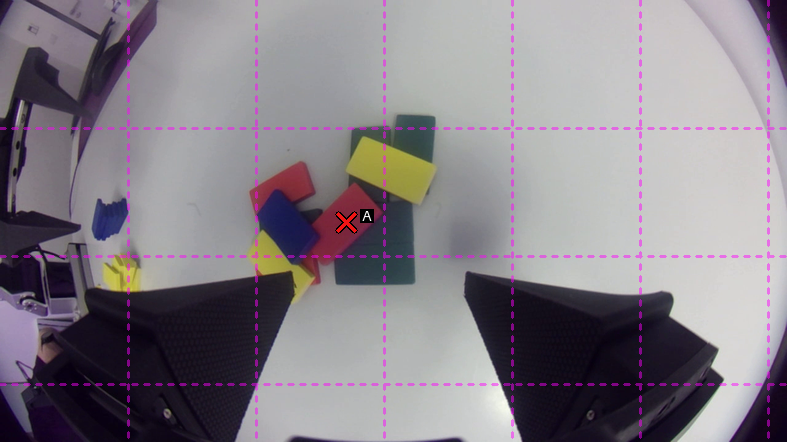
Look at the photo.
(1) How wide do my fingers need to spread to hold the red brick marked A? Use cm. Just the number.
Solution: 2.2
